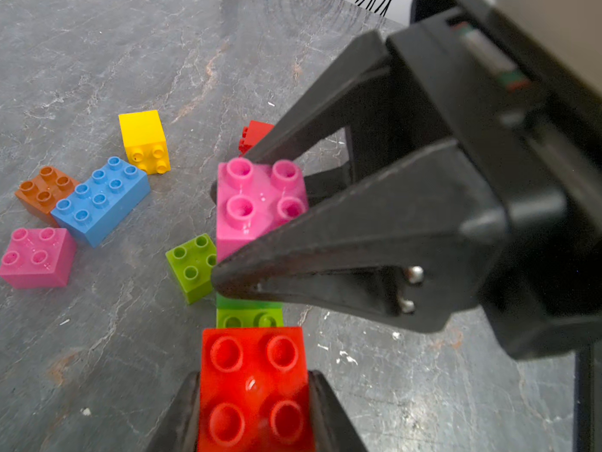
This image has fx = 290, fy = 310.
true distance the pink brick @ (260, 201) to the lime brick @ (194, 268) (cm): 10.0
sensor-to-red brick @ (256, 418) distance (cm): 7.9
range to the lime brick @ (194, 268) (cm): 17.6
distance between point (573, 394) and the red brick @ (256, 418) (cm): 24.7
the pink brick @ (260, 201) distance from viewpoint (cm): 9.9
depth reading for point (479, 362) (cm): 21.9
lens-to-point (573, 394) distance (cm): 22.4
